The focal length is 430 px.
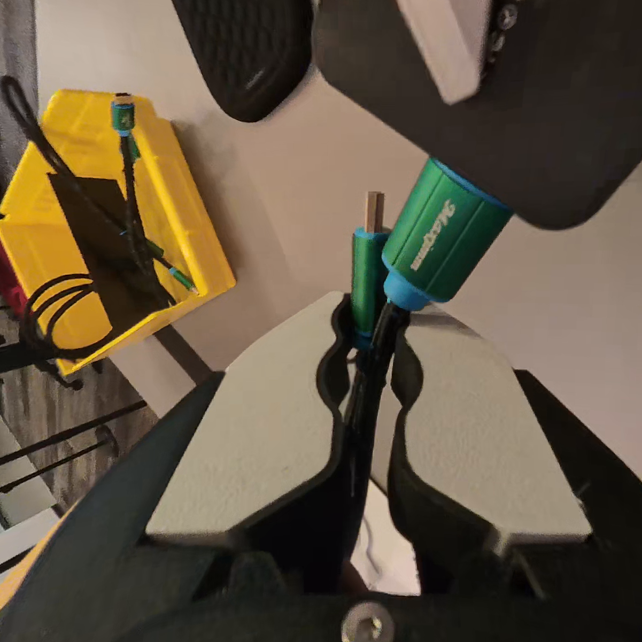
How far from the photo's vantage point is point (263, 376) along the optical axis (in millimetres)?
94

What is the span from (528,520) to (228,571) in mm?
45

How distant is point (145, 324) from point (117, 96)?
0.201m

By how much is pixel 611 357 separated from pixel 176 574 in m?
0.281

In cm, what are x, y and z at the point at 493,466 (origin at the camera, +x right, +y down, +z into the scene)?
(2.9, 2.5, 6.9)

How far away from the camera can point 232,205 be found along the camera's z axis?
455mm

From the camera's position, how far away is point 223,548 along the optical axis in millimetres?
63

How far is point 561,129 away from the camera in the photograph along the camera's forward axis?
62 millimetres

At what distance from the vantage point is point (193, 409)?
0.285 ft

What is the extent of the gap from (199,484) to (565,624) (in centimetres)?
5.5

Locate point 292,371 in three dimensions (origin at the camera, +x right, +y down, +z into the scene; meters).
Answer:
(-0.005, 0.011, 0.095)

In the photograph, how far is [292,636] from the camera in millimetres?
48

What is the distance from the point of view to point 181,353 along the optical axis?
23.86 inches

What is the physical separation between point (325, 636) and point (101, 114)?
50.8cm

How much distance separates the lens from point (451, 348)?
0.319 ft

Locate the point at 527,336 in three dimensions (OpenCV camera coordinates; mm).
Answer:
(146, 12, 285)

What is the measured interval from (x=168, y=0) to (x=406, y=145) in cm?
29.8

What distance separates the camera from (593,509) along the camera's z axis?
60mm
